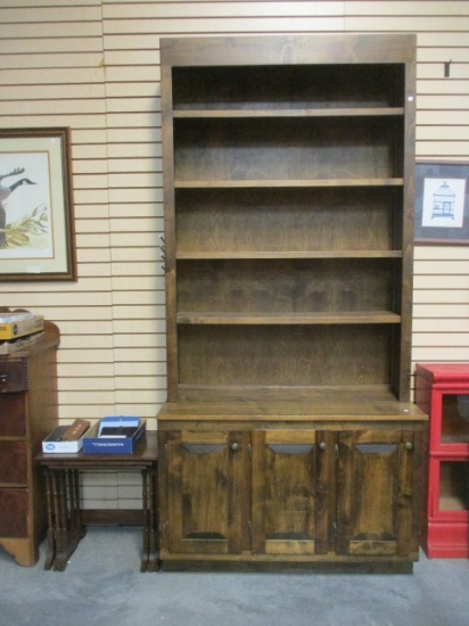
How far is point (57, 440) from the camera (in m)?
2.486
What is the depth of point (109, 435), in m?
2.477
